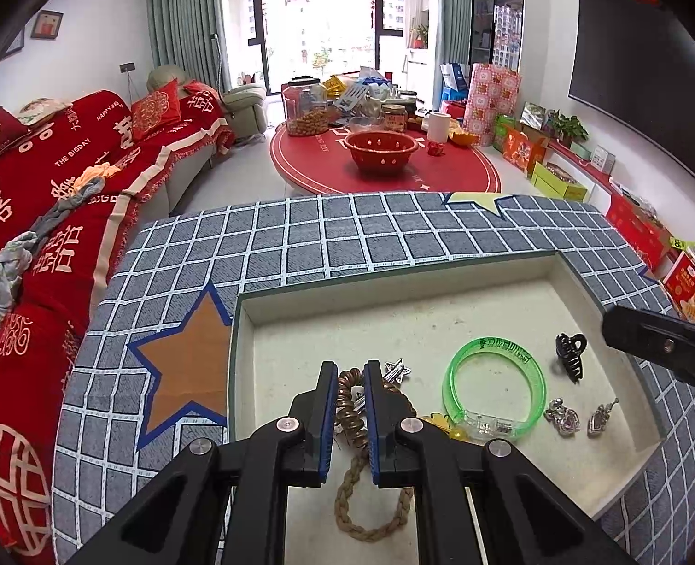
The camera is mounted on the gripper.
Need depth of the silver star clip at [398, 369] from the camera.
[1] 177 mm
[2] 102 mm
1
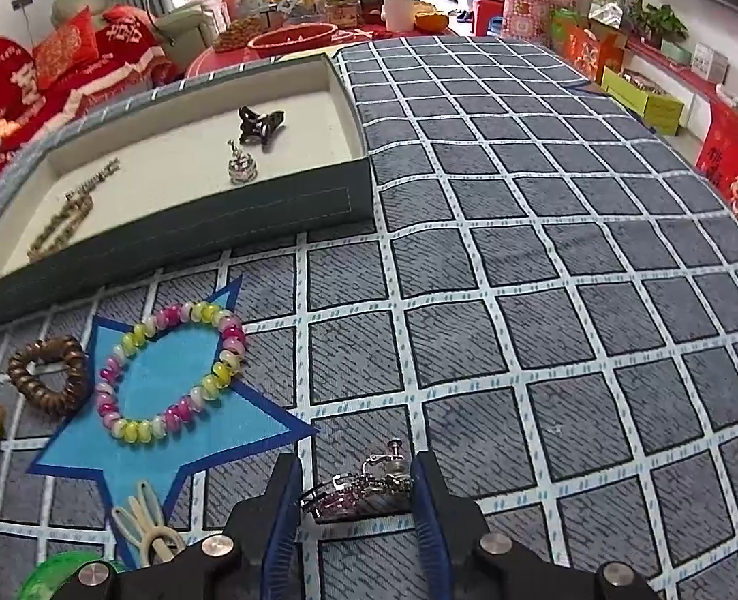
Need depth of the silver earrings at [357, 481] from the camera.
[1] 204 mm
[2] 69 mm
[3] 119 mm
3
